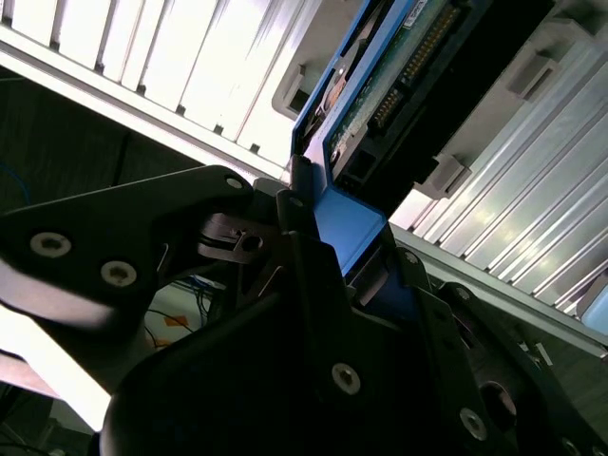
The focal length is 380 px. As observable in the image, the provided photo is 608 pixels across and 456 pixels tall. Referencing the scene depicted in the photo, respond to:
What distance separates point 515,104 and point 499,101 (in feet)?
0.056

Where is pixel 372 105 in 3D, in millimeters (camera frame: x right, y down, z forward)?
(23, -40, 126)

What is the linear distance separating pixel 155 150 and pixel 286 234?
4.135 feet

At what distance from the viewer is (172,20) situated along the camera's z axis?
323 mm

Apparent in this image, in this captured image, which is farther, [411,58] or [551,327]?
[551,327]

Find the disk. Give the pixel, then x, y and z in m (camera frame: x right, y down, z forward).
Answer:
(399, 85), at (0.030, -0.043, 0.115)

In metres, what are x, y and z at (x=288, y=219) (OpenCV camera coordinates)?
(-0.004, -0.002, 0.106)

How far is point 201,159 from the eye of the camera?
38.9cm

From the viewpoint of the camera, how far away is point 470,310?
0.374 feet

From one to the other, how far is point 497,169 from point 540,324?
257mm

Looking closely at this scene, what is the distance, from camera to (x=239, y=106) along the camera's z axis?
0.362m

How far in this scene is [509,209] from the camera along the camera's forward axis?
416 mm

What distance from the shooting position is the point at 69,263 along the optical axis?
66 millimetres

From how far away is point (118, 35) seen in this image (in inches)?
13.00

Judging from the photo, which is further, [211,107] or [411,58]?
[211,107]

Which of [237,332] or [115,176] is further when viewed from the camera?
[115,176]

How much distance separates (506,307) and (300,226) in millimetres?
483

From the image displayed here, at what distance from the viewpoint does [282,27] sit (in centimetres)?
32.5
